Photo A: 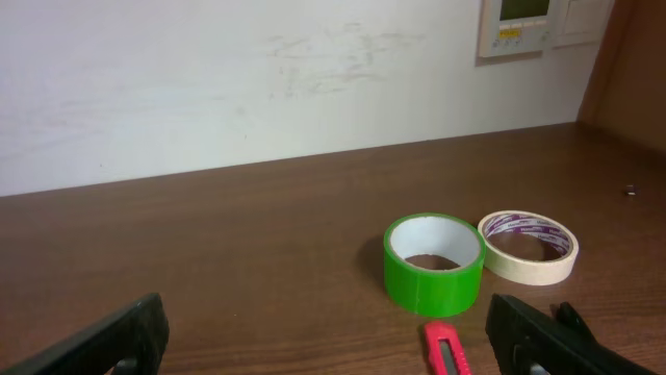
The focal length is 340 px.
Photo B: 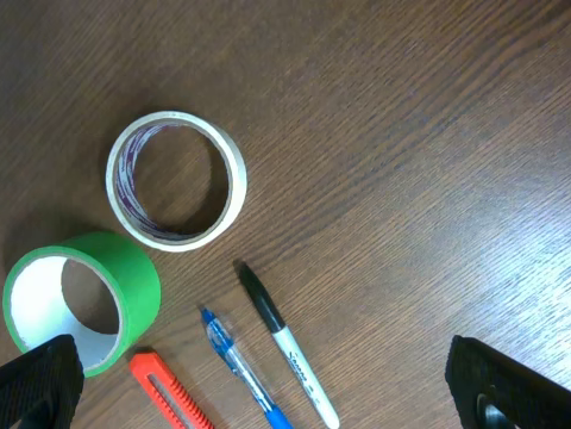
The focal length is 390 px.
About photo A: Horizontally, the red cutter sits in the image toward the right.
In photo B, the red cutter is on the left.
